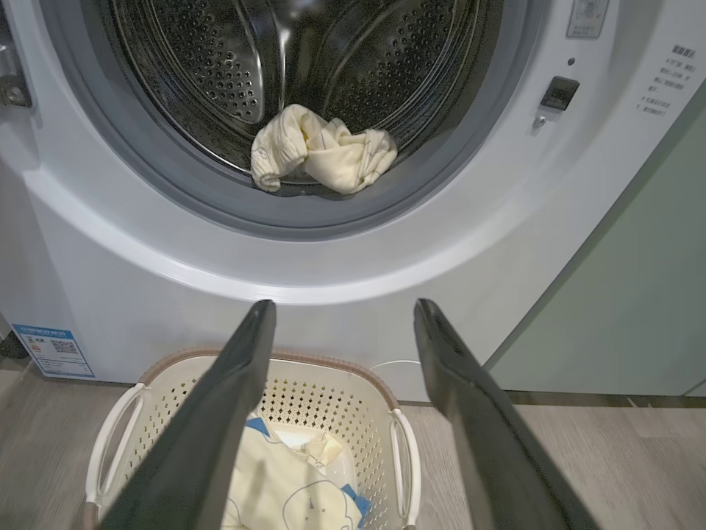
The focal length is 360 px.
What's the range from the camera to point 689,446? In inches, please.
Estimated at 26.0 inches.
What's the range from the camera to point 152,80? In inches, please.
Estimated at 12.1 inches.
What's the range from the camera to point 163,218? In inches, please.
Estimated at 12.8 inches.
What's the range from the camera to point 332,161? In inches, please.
Estimated at 13.4 inches.
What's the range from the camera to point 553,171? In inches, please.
Estimated at 11.8 inches.
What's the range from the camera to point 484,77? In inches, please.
Estimated at 10.1 inches.
